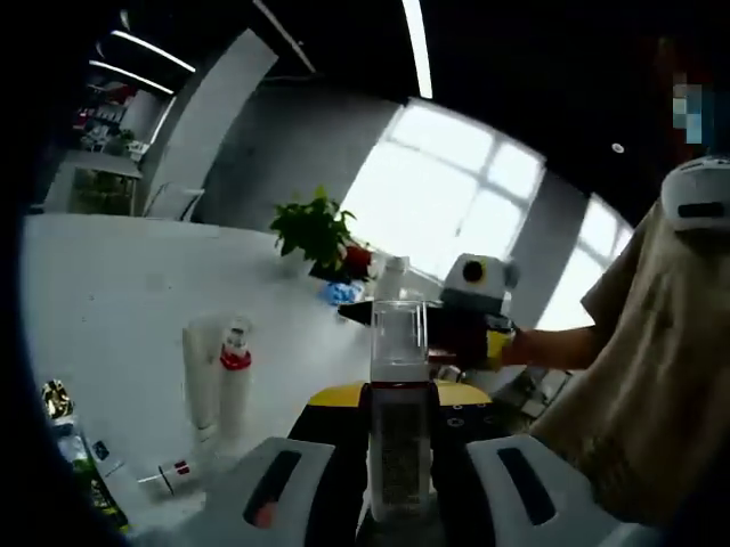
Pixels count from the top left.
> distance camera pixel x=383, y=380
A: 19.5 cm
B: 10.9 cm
B
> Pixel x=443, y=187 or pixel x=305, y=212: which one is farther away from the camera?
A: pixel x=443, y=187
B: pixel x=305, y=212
A
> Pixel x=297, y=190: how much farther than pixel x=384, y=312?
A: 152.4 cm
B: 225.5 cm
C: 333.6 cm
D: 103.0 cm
B
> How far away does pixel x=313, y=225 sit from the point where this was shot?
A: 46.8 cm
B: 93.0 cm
B
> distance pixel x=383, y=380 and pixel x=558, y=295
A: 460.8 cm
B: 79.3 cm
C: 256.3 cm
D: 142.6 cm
C
